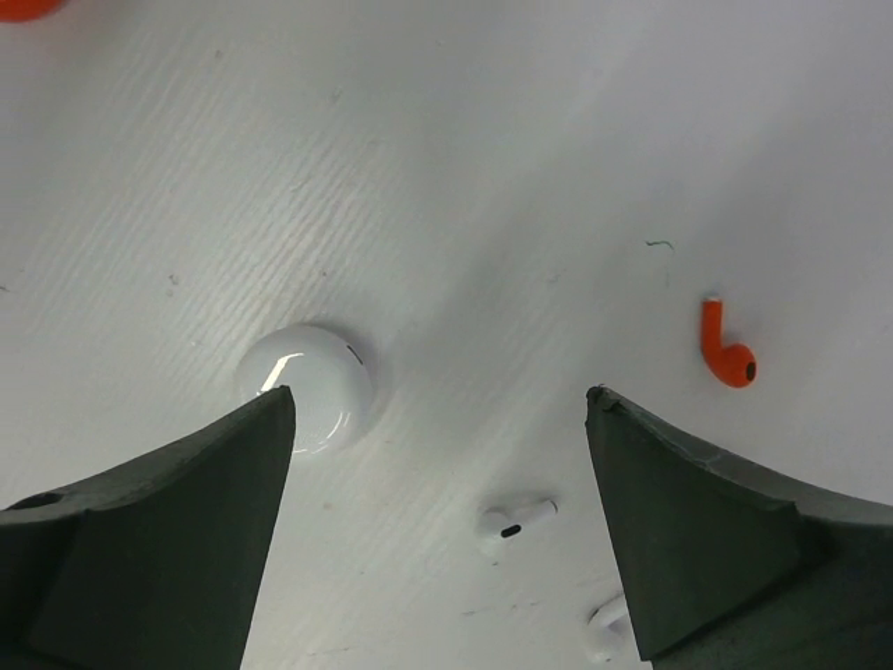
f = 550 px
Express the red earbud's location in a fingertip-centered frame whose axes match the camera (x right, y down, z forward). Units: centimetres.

(9.9, -1.1, 4.0)

